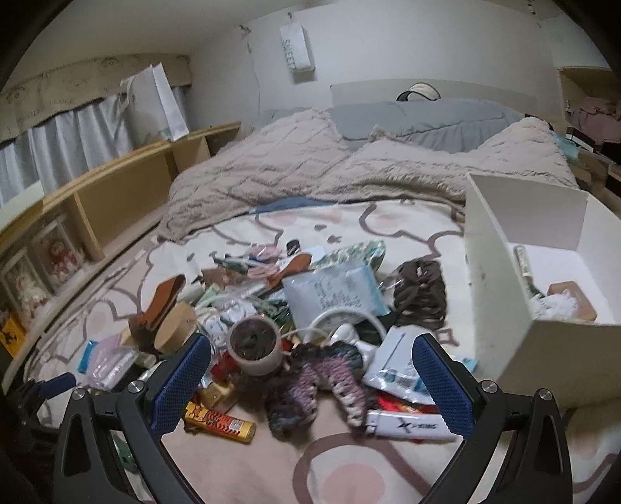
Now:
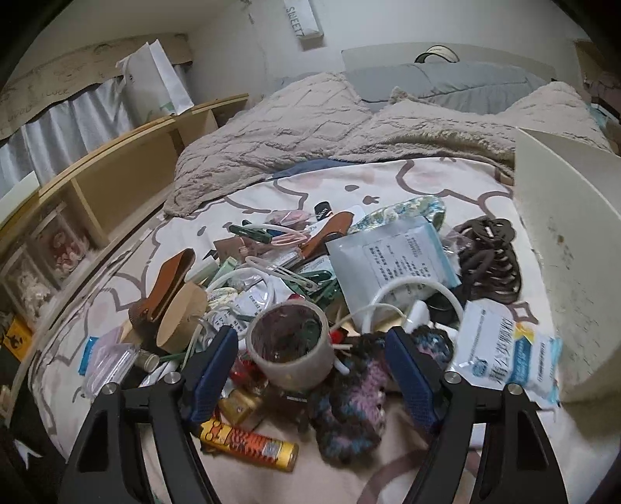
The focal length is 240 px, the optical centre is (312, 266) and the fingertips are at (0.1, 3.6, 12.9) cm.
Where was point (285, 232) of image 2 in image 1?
[259, 266]
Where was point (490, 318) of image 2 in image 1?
[407, 340]
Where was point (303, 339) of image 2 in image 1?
[262, 343]
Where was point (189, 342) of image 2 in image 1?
[181, 346]
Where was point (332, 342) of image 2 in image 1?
[283, 349]
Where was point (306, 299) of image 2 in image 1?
[267, 317]
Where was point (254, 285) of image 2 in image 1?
[231, 308]
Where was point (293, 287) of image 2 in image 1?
[260, 310]
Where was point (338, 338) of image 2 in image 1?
[287, 347]
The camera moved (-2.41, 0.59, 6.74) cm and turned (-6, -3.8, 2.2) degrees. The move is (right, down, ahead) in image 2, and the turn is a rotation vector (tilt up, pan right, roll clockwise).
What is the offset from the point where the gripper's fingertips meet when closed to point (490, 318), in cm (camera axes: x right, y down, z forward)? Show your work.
Same point in image 1: (407, 340)
Lens distortion: too large to triangulate
Depth by eye: about 13.6 cm
Right of the camera: about 12.9 cm
Down from the camera: about 3.8 cm
Offset = (right, down, depth) - fingertips = (12.9, 3.8, 13.6) - (0.1, 3.6, 12.9) = (12.8, 0.2, 0.7) cm
Between the fingers? no
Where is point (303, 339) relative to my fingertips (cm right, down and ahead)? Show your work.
Same point in image 1: (262, 343)
Lens distortion: too large to triangulate
Depth by eye: about 12.9 cm
Right of the camera = (x - centre x) * depth / focal length = (303 - 312) * 12.9 / 240 = -0.5 cm
Down from the camera = (y - centre y) * depth / focal length = (339 - 266) * 12.9 / 240 = 3.9 cm
Offset = (right, down, depth) - fingertips = (-0.5, 3.9, 12.9) - (0.1, 3.6, 12.9) = (-0.6, 0.3, 0.0) cm
Between the fingers? yes
